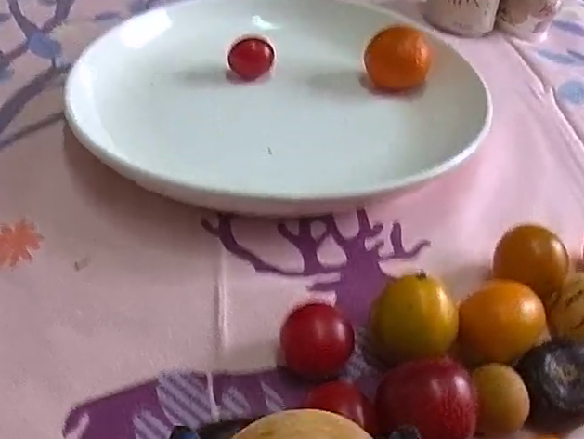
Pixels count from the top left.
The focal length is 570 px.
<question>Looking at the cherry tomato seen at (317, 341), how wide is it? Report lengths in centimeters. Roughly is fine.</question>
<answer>Maybe 3 cm.</answer>
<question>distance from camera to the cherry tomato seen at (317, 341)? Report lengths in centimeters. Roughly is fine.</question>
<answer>Estimated at 22 cm.</answer>
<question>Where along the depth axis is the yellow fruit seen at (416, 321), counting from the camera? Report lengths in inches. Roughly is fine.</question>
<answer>About 8 in from the camera.</answer>
